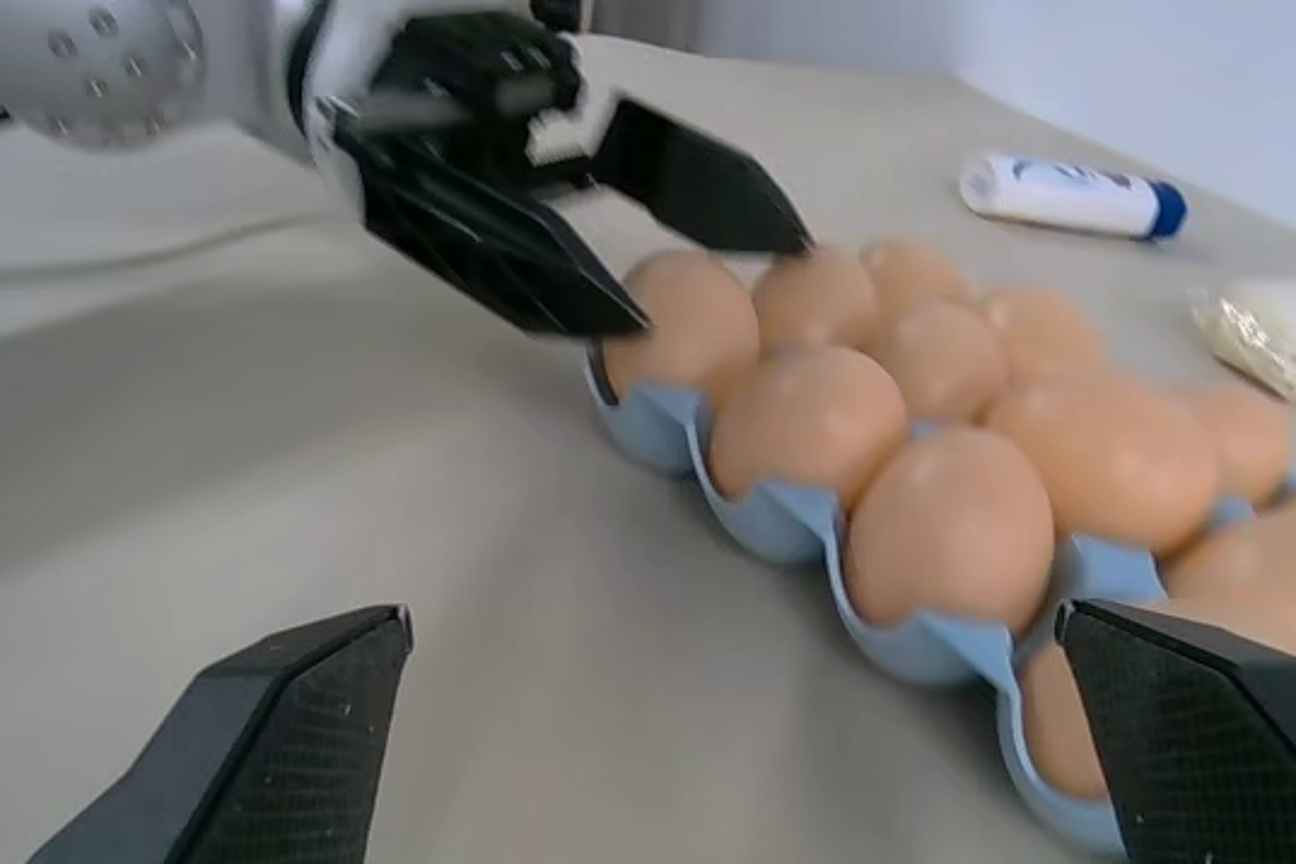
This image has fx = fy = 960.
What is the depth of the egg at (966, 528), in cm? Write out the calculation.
Real size ≈ 4.2 cm
Edges: (851, 524), (1054, 532)
Apparent size = √((1054 − 851)² + (532 − 524)²) = 203 px
Depth = focal length × real size ÷ apparent size = 960 × 4.2 ÷ 203 = 19.9 cm
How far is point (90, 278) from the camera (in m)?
0.294
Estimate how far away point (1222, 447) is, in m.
0.240
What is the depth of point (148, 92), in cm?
23.9
